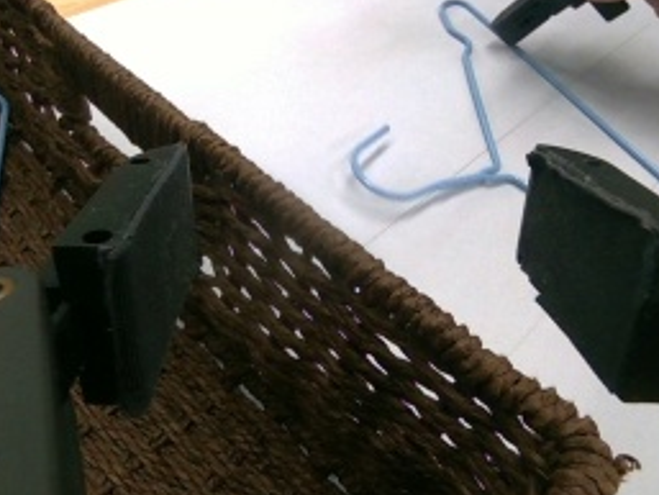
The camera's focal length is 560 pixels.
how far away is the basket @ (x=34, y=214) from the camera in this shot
About 28.6 centimetres

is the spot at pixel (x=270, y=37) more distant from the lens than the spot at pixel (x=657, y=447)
Yes

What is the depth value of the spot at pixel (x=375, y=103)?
About 38.2 centimetres

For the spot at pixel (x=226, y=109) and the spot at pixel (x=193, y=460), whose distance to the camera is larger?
The spot at pixel (x=226, y=109)

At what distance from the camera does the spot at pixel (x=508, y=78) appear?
About 41.9 centimetres

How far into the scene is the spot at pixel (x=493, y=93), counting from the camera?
About 40.4 centimetres

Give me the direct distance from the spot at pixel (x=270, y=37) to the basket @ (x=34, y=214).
About 22.6 centimetres

